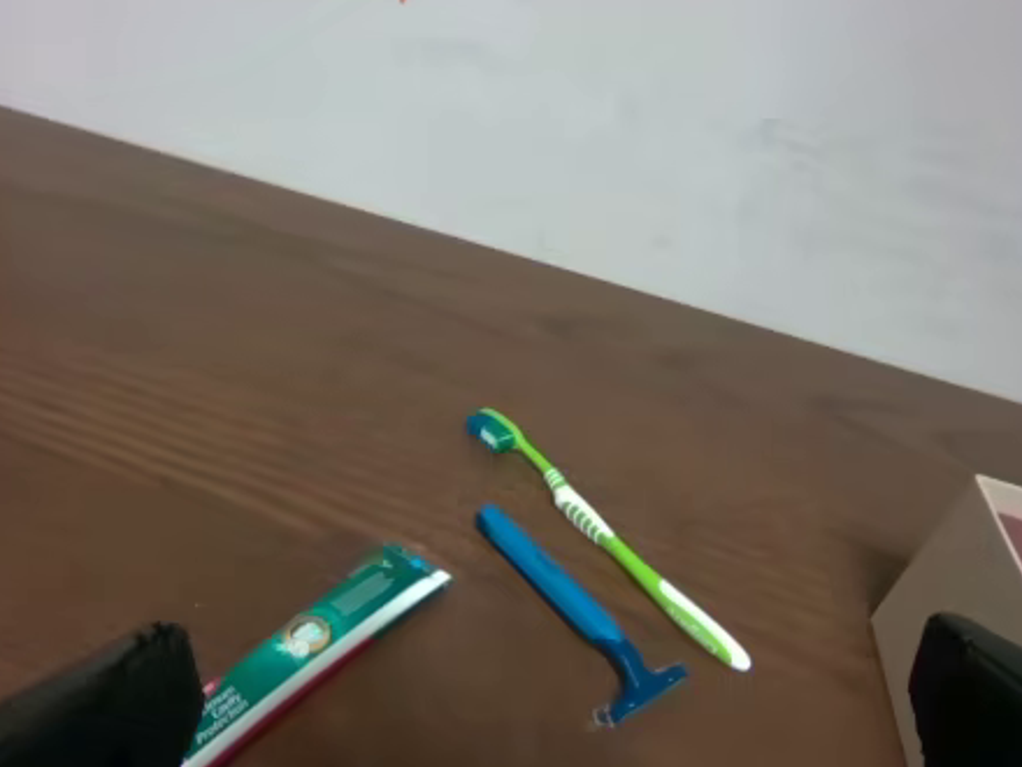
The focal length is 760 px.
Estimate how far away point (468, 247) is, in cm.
60.8
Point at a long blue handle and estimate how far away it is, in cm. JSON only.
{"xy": [586, 617], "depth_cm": 30.0}
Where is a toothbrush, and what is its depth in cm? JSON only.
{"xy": [488, 424], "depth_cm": 40.1}
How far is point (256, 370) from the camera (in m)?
0.409
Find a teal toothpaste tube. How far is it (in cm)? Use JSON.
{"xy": [396, 582], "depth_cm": 29.6}
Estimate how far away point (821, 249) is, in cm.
57.8
